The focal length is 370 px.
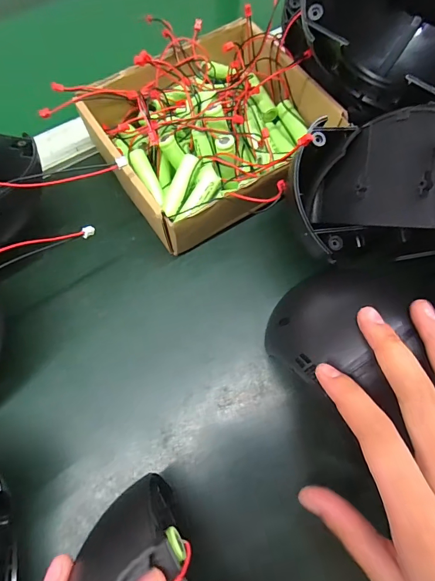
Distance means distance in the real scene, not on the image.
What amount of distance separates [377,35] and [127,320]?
0.908 ft

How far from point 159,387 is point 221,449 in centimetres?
5.8

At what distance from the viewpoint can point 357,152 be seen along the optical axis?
22.2 centimetres

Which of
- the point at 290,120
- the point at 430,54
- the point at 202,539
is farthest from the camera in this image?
the point at 290,120

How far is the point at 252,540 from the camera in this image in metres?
0.221

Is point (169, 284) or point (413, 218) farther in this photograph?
point (169, 284)

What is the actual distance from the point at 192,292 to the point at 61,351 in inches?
3.97

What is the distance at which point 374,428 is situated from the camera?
16.9 centimetres

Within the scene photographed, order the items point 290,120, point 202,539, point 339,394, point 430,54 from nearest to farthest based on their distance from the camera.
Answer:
point 339,394, point 202,539, point 430,54, point 290,120

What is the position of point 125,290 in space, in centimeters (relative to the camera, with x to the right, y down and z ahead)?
(-7.0, 0.0, 27.7)

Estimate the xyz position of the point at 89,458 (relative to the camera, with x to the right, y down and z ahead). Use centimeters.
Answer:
(-8.2, 10.7, 23.5)

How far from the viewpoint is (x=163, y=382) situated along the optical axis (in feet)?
0.835

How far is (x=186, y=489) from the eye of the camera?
0.750 feet

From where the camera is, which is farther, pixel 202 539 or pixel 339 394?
pixel 202 539

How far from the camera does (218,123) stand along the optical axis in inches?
10.82

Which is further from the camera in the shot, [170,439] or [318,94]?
[318,94]

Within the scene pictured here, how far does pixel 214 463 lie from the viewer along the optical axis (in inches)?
9.28

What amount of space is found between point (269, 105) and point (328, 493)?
28.8cm

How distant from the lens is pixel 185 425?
0.244 metres

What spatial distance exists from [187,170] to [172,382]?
0.152 meters

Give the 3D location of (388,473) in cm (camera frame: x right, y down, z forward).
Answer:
(7.4, 7.9, 16.0)

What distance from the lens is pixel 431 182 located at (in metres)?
0.193

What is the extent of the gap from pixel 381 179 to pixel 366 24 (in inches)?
5.47
